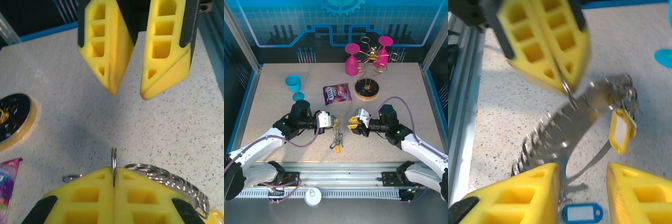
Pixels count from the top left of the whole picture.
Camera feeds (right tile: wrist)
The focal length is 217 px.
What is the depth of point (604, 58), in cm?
47.7
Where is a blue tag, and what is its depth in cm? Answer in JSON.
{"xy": [579, 214], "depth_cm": 25.3}
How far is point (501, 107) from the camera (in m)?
0.366
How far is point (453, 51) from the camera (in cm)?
46.6
